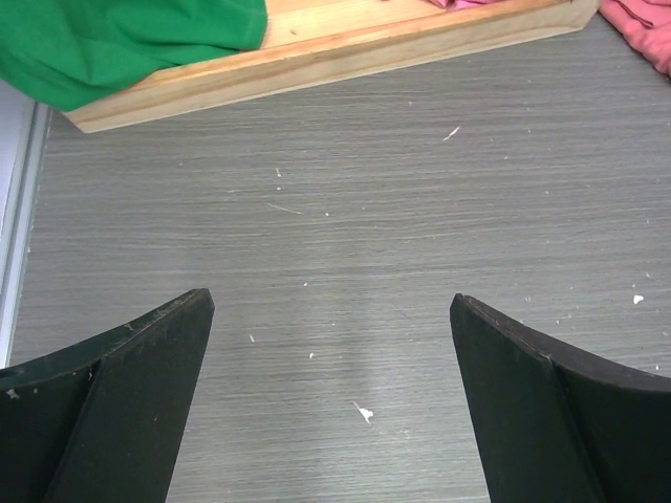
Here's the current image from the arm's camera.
Point (182, 71) — depth? Tell me briefly.
388 mm or so.
what is distance of point (614, 425) to the camera
Tell me briefly.
I'd estimate 63 mm.
I'd like the distance from the camera to point (596, 196). Tell me briefly.
Depth: 413 mm.
How much distance separates the camera from point (71, 243)? Tell me briefly.
About 397 mm.
